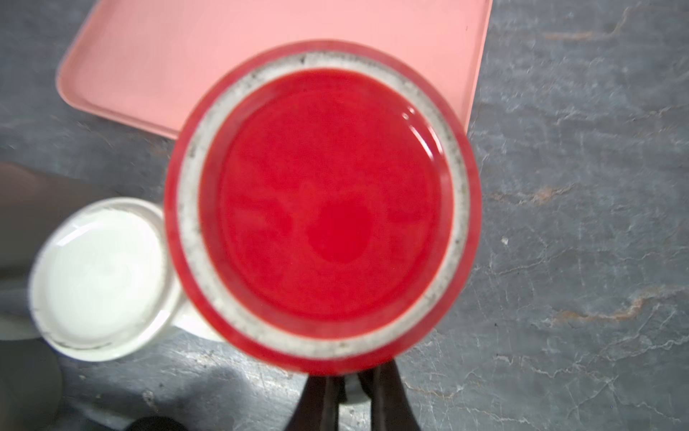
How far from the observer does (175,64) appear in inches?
9.53

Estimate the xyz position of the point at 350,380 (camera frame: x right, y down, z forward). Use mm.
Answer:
(-1, 46, 68)

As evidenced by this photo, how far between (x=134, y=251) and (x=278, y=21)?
0.790 feet

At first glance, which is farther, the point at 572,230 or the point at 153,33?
the point at 153,33

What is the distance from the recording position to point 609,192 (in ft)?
0.75

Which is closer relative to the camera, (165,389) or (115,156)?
(165,389)

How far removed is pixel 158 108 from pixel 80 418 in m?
0.25

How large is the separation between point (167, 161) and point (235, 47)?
0.13 metres

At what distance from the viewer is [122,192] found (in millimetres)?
220

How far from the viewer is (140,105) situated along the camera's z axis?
0.23 meters

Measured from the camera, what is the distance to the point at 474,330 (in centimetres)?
20.4

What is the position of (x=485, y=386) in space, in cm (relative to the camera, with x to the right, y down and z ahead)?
(10.6, 13.5, 19.6)

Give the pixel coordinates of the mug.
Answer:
(324,194)

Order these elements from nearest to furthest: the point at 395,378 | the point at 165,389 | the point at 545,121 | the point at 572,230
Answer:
the point at 395,378 → the point at 165,389 → the point at 572,230 → the point at 545,121

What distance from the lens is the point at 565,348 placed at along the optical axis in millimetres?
202

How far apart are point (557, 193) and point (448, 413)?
0.20 metres

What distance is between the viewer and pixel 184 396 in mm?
191

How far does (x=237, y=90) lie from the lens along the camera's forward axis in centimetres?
6.8
